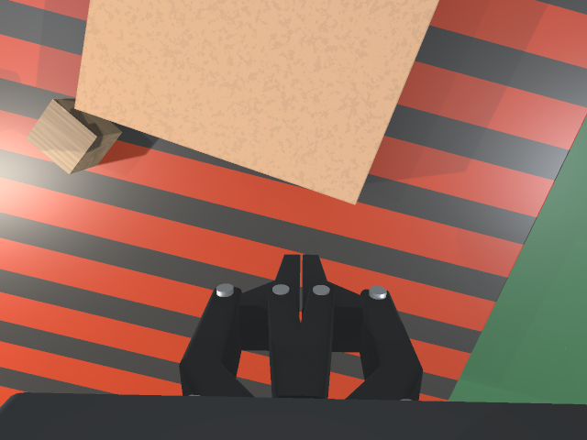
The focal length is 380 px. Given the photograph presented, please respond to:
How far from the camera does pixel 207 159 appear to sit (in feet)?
0.91

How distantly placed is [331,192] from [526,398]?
1345 mm

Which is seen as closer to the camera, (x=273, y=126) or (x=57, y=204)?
(x=273, y=126)

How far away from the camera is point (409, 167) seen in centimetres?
27.1

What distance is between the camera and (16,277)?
1.032ft

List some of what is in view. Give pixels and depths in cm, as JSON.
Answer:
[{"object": "block", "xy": [72, 136], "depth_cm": 24.1}]

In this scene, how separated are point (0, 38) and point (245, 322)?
0.29 m

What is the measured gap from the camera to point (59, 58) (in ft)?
0.85

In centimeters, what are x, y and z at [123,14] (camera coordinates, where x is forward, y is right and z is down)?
(20.1, -9.1, -11.0)

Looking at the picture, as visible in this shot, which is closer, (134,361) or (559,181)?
(134,361)

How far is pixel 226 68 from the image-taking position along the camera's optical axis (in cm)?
20.7

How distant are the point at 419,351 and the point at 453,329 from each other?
34mm

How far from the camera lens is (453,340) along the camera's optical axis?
0.31 meters

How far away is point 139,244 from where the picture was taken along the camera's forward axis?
300 millimetres

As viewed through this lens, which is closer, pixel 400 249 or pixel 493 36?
pixel 493 36

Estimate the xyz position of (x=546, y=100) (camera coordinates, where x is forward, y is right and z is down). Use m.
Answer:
(0.253, 0.170, -0.080)

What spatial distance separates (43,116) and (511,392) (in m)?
1.42

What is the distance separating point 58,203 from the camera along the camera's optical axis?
29.2 centimetres
